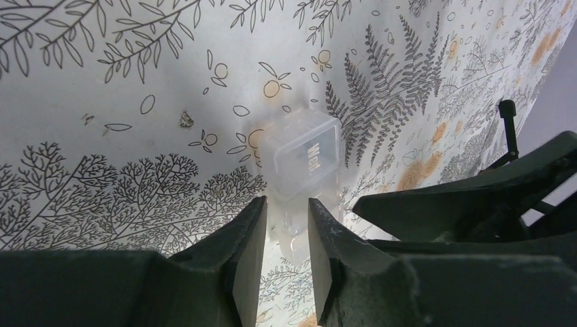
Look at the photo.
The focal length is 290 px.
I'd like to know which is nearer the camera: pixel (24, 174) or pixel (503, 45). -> pixel (24, 174)
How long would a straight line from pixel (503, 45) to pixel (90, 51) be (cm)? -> 34.9
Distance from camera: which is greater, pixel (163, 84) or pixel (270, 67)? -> pixel (270, 67)
